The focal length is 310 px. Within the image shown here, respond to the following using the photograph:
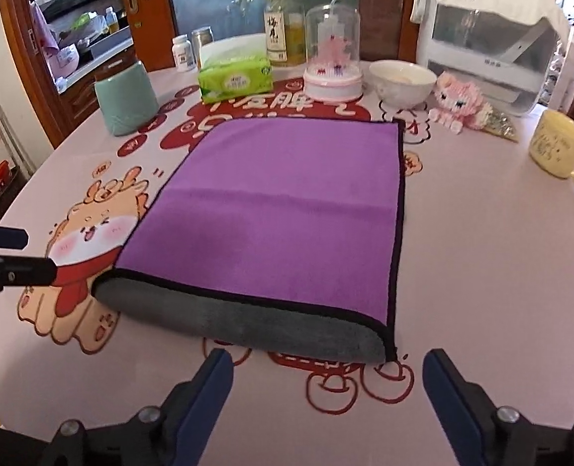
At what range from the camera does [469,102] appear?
1.227ft

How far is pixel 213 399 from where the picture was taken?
3.47 inches

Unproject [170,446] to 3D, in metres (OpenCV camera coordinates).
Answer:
(-0.032, 0.053, 0.060)

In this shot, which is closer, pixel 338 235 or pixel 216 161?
pixel 338 235

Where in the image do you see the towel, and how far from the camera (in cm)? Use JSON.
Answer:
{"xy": [287, 207], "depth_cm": 32.5}

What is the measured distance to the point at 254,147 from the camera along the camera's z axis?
40.3 centimetres

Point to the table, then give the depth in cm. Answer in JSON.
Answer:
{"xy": [501, 277], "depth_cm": 24.6}

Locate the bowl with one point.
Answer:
(402, 80)

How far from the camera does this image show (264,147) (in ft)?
1.32

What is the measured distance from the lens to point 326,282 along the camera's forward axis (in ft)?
0.86

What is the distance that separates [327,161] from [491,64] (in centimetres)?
38.1

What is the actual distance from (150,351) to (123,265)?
108 mm

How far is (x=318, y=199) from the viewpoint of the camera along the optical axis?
328 millimetres

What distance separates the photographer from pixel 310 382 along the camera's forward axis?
21.2 centimetres

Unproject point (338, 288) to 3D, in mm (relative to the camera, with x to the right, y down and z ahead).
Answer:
(45, 48, 257)

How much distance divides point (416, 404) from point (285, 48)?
0.69 meters

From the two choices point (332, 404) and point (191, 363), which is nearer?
point (332, 404)

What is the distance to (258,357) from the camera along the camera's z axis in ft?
0.75

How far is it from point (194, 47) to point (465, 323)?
0.81 metres

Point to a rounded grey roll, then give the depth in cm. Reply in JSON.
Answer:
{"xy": [252, 317], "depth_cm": 23.5}

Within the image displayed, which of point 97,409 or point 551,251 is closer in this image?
point 97,409
